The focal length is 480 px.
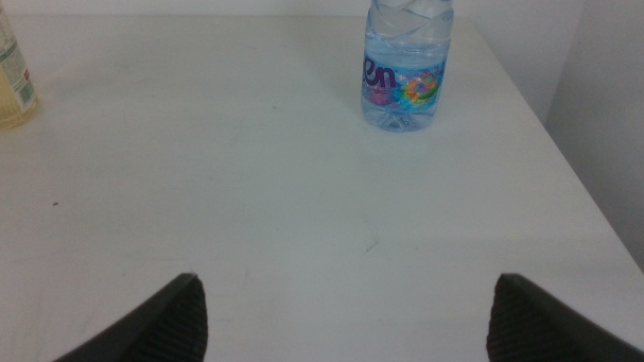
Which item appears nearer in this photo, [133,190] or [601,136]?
[133,190]

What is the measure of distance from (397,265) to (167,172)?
182 mm

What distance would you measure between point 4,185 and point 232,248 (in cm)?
18.0

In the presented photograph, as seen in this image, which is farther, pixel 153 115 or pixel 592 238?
pixel 153 115

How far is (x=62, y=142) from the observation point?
384 mm

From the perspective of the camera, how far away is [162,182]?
1.138 feet

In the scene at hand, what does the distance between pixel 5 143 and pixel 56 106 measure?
5.8 cm

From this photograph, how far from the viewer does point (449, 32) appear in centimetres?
35.4

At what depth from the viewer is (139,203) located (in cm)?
33.0

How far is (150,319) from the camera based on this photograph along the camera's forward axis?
0.297ft

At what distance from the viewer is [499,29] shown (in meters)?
0.602

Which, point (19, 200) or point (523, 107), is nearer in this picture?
point (19, 200)

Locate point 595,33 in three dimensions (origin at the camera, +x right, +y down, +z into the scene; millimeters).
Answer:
(320, -172, 560)

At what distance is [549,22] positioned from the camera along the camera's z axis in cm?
59.6

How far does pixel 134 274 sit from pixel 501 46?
52.8 cm

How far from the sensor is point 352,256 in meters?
0.295

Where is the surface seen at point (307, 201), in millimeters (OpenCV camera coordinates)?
(-10, 14, 332)
